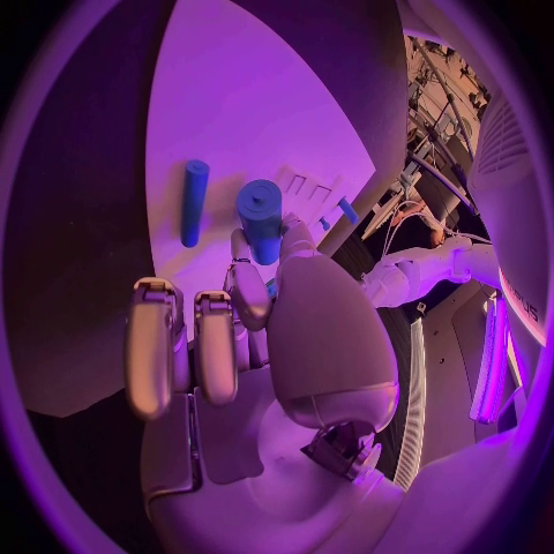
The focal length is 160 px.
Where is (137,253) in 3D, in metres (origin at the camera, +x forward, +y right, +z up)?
(0.092, -0.103, 0.014)

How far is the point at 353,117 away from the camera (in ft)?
0.40

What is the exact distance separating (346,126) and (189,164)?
160mm

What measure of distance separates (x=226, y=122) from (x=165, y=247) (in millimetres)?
87

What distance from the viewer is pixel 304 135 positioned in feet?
0.36

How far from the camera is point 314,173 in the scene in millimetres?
159

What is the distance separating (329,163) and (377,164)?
20.8 centimetres

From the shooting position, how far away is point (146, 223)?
8.2 cm

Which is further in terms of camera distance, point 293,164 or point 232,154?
point 293,164

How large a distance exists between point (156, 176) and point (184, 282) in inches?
4.16

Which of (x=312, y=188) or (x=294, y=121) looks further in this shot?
(x=312, y=188)

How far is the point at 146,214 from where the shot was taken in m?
0.08

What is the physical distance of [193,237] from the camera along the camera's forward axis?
100 mm

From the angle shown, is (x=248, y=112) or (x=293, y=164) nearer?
(x=248, y=112)

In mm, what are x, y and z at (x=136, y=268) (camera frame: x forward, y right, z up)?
(98, -111, 5)

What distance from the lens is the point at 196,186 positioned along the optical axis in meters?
0.08

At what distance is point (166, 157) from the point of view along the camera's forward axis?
0.06 meters
